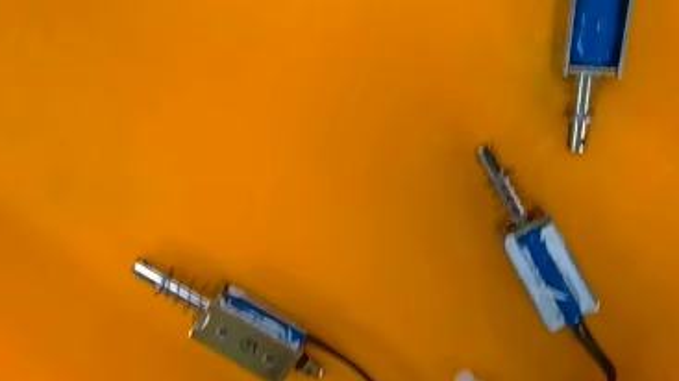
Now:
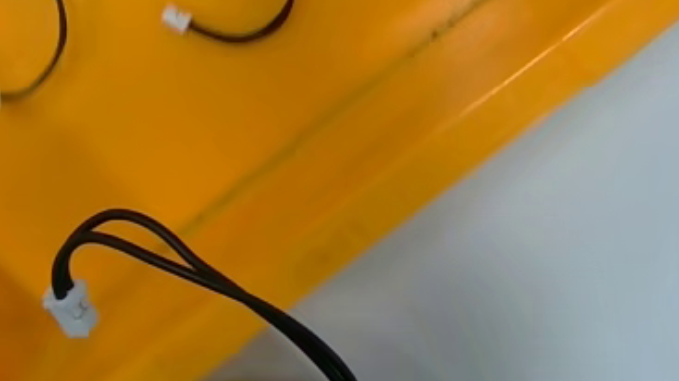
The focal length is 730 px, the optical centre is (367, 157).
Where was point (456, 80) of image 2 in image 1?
out of view
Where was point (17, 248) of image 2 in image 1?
out of view
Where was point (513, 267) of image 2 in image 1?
out of view
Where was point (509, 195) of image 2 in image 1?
out of view
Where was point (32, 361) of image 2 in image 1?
out of view
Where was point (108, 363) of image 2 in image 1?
out of view
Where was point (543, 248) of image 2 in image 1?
out of view
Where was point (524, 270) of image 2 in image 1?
out of view
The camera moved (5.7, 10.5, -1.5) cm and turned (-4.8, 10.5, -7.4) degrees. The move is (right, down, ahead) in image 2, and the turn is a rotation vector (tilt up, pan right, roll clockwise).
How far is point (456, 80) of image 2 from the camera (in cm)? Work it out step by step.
In image 1: out of view, so can't triangulate
Depth by eye: about 21.0 cm
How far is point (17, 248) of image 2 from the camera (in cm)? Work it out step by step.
In image 1: out of view, so can't triangulate
Depth by eye: about 25.8 cm
